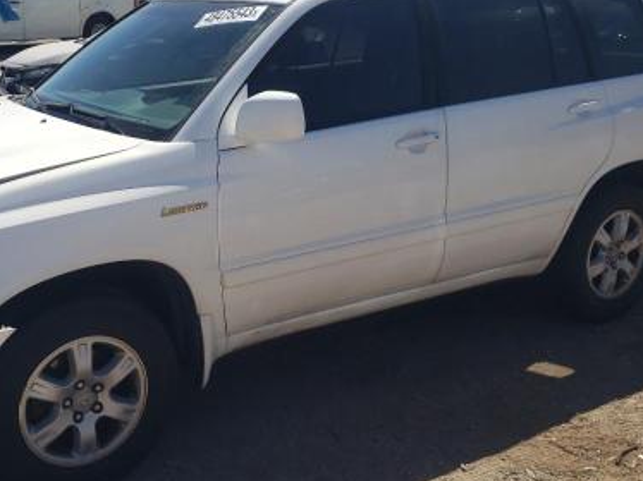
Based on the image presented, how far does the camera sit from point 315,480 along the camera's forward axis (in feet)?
11.9

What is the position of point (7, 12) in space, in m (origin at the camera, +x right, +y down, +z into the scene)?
(-6.78, -4.92, 19.77)

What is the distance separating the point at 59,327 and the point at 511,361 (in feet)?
8.01

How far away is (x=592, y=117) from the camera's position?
4.78 metres

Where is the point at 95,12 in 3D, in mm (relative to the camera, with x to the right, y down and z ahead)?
(-5089, -5135, 20766)

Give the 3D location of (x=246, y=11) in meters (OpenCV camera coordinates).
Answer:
(-0.32, -0.99, 4.01)

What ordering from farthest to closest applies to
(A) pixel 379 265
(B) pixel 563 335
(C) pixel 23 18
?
(C) pixel 23 18 → (B) pixel 563 335 → (A) pixel 379 265

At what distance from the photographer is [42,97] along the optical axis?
169 inches

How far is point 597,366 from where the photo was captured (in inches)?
186

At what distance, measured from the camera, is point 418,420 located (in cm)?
415

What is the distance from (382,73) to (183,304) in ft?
4.50

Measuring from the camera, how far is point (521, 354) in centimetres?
486

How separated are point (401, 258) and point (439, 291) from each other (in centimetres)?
41

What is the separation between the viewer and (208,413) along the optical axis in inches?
164

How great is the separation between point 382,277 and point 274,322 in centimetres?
56

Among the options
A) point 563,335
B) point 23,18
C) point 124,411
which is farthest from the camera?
point 23,18

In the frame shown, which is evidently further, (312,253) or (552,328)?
(552,328)

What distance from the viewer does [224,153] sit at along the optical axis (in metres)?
3.57

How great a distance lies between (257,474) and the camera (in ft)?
12.0

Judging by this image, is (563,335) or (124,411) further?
(563,335)

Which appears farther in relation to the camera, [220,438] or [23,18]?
[23,18]

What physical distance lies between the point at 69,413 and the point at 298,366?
1527mm

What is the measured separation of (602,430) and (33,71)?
7.98m
